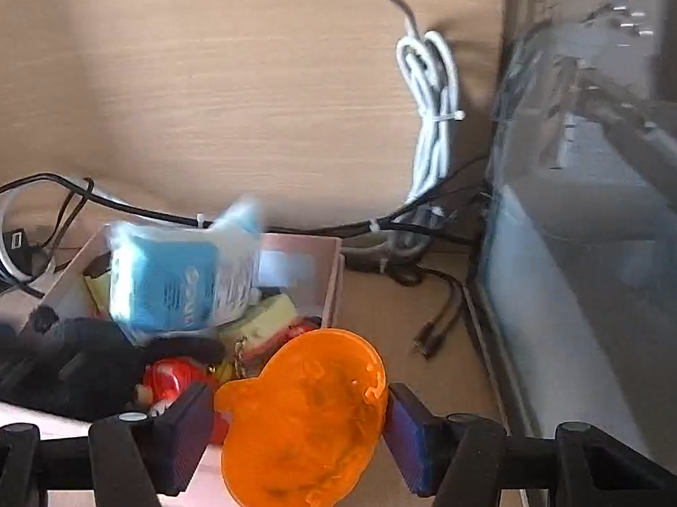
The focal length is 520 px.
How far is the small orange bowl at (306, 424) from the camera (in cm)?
12.9
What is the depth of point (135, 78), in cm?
38.4
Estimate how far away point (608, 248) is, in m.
0.202
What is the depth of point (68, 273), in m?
0.352
